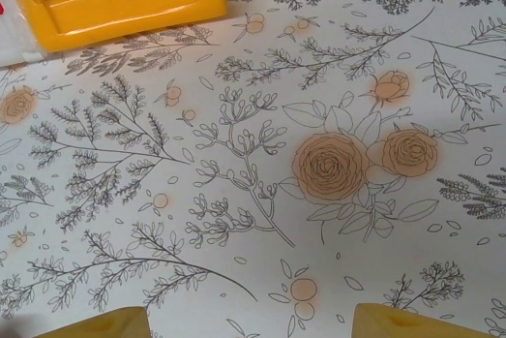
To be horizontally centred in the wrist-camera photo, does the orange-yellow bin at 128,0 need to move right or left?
right
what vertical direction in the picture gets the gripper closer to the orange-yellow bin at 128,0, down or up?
up
